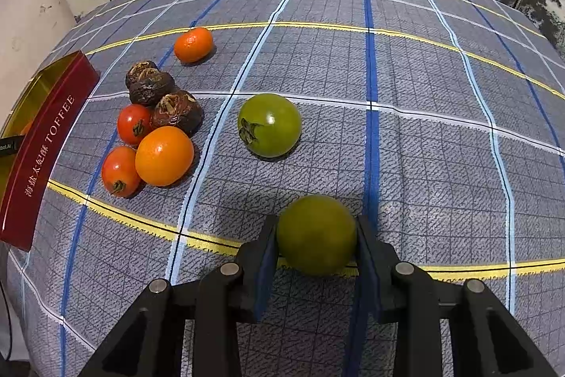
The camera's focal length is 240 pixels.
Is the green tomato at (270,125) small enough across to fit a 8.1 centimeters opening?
Yep
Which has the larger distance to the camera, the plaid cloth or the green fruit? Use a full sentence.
Ranking the plaid cloth and the green fruit by depth, the farther comes out as the plaid cloth.
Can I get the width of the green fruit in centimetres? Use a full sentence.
The real width of the green fruit is roughly 3.4 centimeters.
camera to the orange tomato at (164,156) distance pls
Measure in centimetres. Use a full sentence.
The distance between the lens and the orange tomato at (164,156) is 11.8 centimeters.
